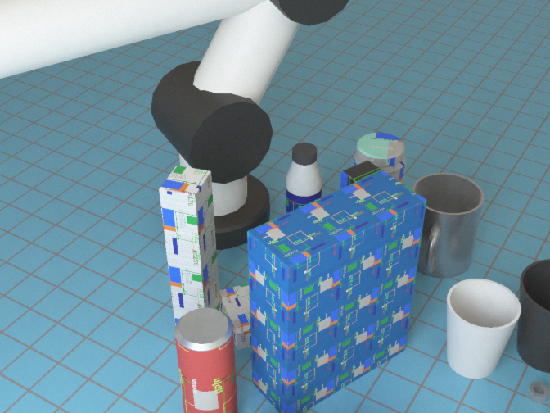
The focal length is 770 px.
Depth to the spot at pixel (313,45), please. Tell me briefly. Its depth is about 145.9 cm.
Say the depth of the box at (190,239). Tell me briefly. 78.3 cm or so.
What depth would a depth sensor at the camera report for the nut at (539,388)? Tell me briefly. About 80.1 cm.
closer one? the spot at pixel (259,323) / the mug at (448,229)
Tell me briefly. Going with the spot at pixel (259,323).
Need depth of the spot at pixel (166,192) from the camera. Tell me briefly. Maybe 75.5 cm.
